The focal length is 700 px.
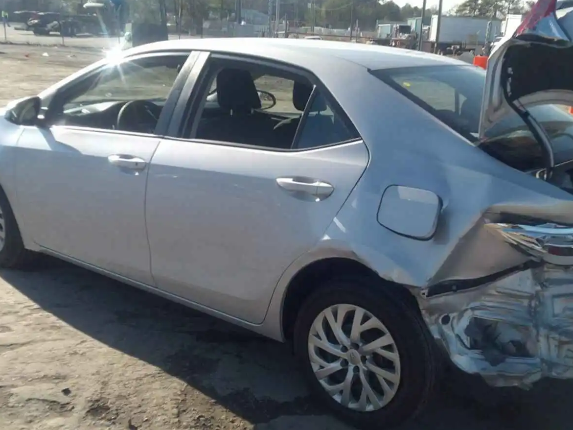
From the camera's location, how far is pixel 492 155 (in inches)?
113

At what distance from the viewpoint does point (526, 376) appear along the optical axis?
2.76 m

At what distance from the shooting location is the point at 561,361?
2.77 metres

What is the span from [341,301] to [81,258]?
1.96 meters

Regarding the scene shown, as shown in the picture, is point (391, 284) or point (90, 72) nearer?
point (391, 284)

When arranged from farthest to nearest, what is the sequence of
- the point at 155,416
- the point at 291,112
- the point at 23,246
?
the point at 23,246, the point at 291,112, the point at 155,416

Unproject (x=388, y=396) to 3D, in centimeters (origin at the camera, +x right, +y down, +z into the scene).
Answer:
(45, 81, 309)

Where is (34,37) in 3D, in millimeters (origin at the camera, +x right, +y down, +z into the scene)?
(-15912, -11164, 45859)

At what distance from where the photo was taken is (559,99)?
307 centimetres

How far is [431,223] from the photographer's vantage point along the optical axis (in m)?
2.83

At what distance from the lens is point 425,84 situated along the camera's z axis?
344 cm

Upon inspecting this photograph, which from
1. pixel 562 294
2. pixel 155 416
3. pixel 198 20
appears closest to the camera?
pixel 562 294

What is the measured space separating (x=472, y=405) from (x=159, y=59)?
2627mm

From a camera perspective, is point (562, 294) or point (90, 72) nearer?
point (562, 294)

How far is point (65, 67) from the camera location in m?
23.5

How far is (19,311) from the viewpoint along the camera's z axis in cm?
447

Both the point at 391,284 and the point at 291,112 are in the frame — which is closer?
the point at 391,284

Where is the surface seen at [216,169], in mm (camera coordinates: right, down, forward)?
(-347, -224, 3543)

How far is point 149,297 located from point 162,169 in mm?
1304

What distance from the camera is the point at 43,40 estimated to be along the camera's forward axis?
4192cm

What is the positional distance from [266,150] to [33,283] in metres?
2.35

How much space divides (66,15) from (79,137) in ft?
183

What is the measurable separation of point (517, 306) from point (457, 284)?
0.84ft
